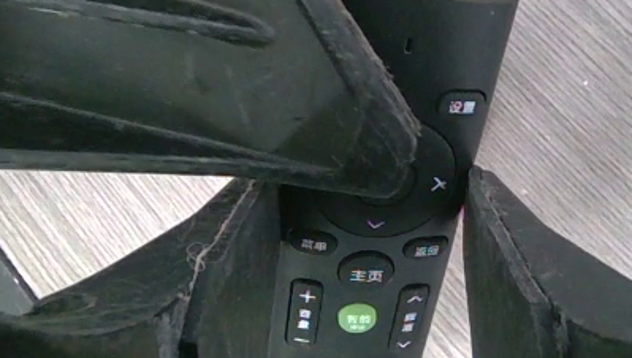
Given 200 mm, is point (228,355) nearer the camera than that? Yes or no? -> yes
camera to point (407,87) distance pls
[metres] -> Looks like 0.126 m.
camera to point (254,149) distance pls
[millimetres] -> It's roughly 115 mm from the lens.
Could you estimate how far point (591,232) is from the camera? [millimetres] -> About 261 mm from the camera.
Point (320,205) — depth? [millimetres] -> Roughly 141 mm.
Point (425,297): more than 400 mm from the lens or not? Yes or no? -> no
